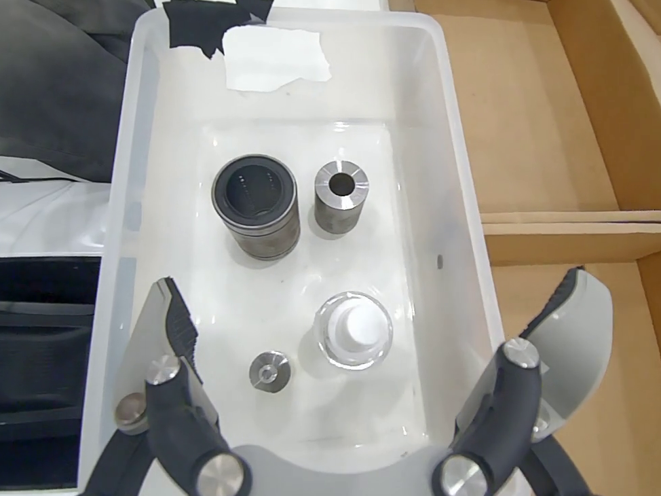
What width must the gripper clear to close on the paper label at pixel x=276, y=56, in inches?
Side to side, the width of the paper label at pixel x=276, y=56 is about 1.8 in.
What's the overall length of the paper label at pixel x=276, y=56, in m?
End to end, the paper label at pixel x=276, y=56 spans about 0.071 m.
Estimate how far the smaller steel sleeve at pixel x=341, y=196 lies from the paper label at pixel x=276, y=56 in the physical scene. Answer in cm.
As the crow flies, the paper label at pixel x=276, y=56 to the smaller steel sleeve at pixel x=341, y=196 is 11.3 cm.
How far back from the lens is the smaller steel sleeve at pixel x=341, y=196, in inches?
Along the camera's viewing axis, the smaller steel sleeve at pixel x=341, y=196 is 8.8 in out.
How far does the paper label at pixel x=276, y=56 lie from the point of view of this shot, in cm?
From where the picture was taken, the paper label at pixel x=276, y=56 is about 23.0 cm away.
